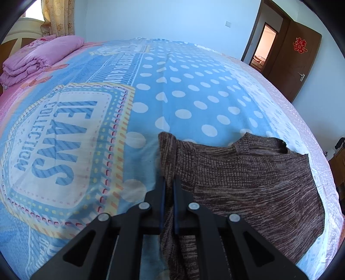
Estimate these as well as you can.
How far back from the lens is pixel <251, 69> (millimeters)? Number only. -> 749
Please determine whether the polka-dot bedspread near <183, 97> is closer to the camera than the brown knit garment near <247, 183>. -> no
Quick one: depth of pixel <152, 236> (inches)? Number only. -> 4.3
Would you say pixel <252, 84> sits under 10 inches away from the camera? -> no
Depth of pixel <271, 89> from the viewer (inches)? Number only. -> 22.1
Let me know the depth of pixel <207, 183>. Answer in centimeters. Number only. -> 15.1
